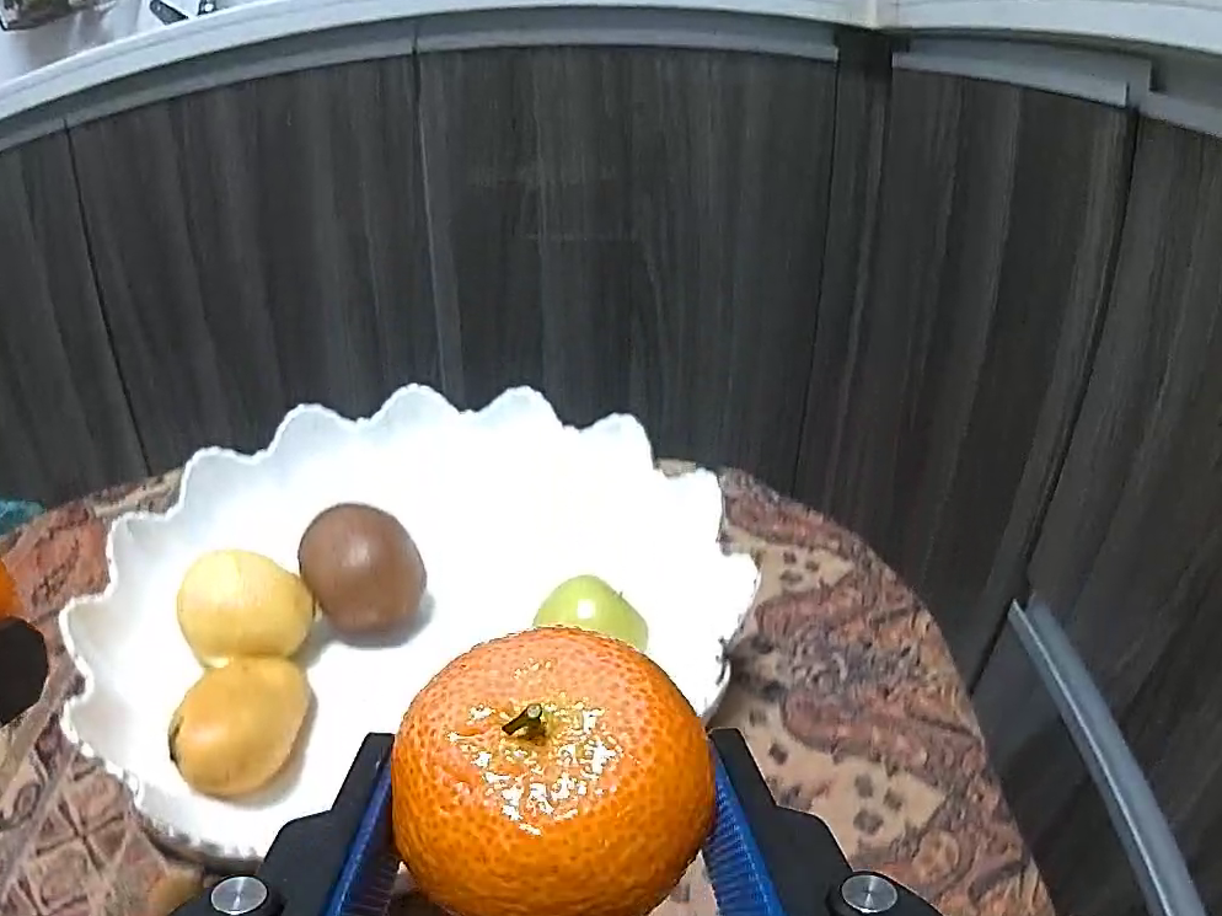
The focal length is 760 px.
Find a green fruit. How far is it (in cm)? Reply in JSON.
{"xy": [589, 605], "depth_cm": 29.3}
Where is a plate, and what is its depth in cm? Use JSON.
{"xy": [514, 499], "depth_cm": 39.9}
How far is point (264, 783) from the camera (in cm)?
27.6
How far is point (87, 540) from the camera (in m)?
0.43
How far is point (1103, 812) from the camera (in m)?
0.34
